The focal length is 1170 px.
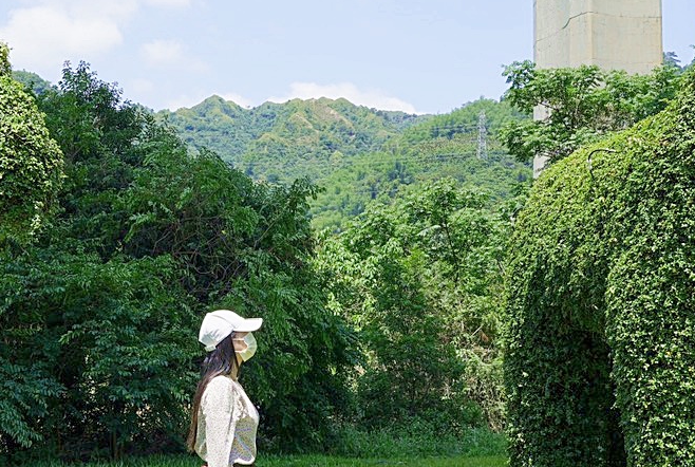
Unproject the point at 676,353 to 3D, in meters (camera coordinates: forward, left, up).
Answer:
(5.89, -1.58, -0.58)

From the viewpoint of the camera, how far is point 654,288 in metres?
5.98

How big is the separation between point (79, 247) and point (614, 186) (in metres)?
10.7

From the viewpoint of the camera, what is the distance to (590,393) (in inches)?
282

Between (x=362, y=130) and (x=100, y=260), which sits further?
(x=362, y=130)

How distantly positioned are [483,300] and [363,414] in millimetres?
3035

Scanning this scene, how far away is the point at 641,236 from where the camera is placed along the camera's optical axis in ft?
20.0

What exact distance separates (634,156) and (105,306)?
400 inches

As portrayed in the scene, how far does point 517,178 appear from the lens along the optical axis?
111ft

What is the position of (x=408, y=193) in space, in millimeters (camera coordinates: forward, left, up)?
(25553, -1276, 849)

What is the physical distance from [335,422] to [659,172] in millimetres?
12104

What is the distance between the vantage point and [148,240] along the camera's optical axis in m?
16.9

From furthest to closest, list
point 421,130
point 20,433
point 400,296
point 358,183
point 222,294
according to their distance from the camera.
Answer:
point 421,130, point 358,183, point 400,296, point 222,294, point 20,433

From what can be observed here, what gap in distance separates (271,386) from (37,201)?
443 inches

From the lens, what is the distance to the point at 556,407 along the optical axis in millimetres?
7162

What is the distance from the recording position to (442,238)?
23.4 metres

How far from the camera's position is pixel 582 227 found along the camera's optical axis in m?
6.73

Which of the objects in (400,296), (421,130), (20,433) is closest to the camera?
(20,433)

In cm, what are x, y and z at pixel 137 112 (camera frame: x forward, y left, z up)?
(1834, 332, 192)

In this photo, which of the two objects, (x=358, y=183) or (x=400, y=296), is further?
(x=358, y=183)

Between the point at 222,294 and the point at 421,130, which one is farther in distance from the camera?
the point at 421,130

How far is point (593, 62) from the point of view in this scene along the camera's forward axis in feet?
61.5

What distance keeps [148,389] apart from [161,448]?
1.59 meters
